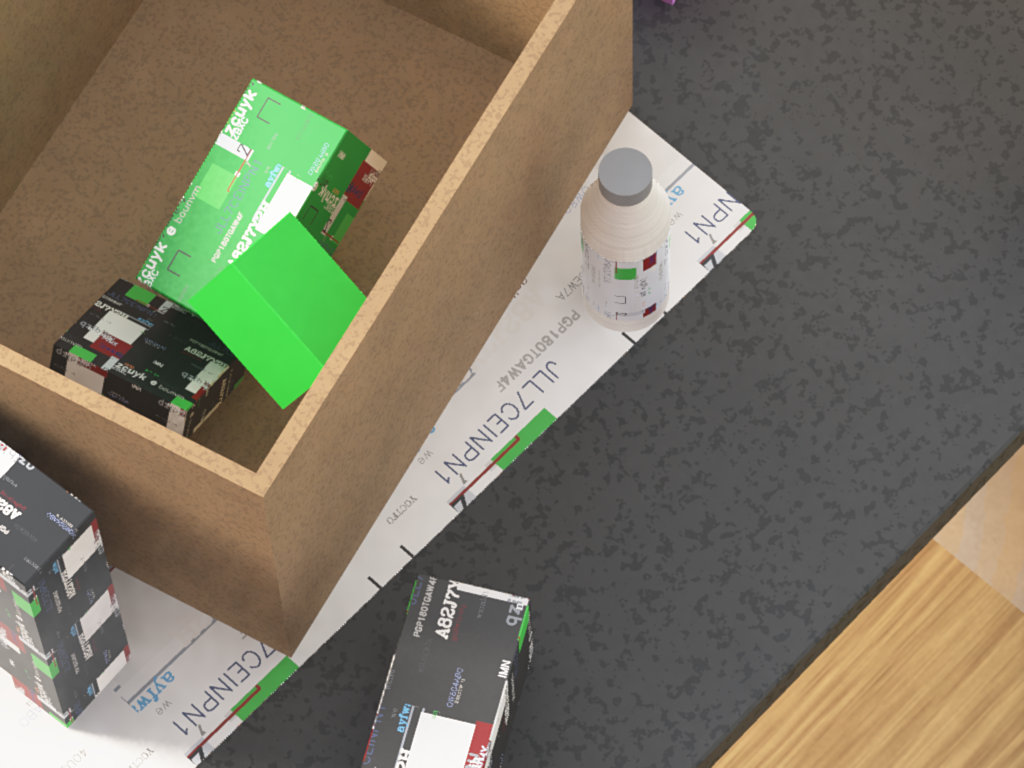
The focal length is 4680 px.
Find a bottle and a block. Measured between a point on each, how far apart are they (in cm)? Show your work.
Bottle: pixel (625, 243), depth ≈ 259.8 cm
Block: pixel (281, 308), depth ≈ 252.4 cm
Offset across the image ≈ 19.1 cm
Depth offset = 259.8 - 252.4 = 7.4 cm
Straight-line distance = sqrt(offset across the image^2 + depth offset^2) = sqrt(19.1^2 + 7.4^2) = 20.5 cm
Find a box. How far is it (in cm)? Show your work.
Pixel: (149, 358)
Edge pixels: (78, 319), (227, 394)
Apparent span = sqrt((227 - 78)^2 + (394 - 319)^2) = 167 px
Physical span ≈ 9.4 cm
Depth = focal length * physical span / apparent span = 4680 * 9.4 / 167 = 263.4 cm
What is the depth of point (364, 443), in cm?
255.0
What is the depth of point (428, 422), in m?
2.657
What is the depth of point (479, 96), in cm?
276.0
